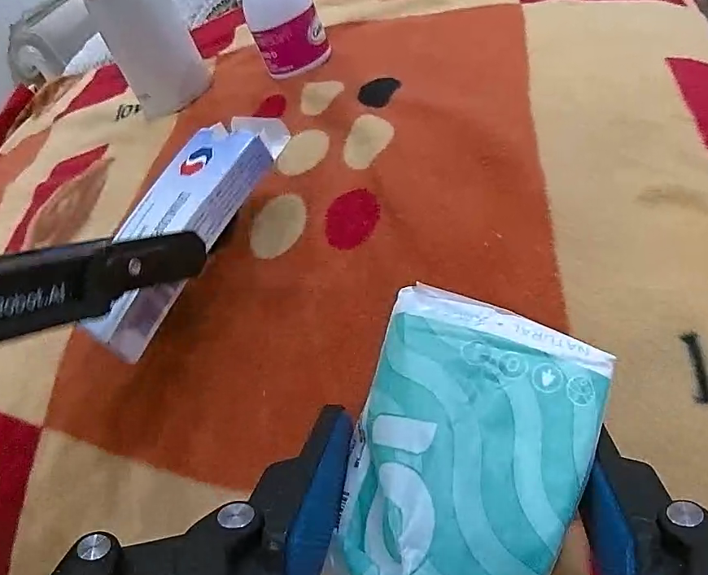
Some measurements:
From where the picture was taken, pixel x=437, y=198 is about 8.1 inches away.
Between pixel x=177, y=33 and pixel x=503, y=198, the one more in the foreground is pixel x=503, y=198.
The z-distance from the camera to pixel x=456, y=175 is 8.3 inches.
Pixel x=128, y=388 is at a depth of 8.4 inches.
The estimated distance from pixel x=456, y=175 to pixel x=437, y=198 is 0.6 inches.
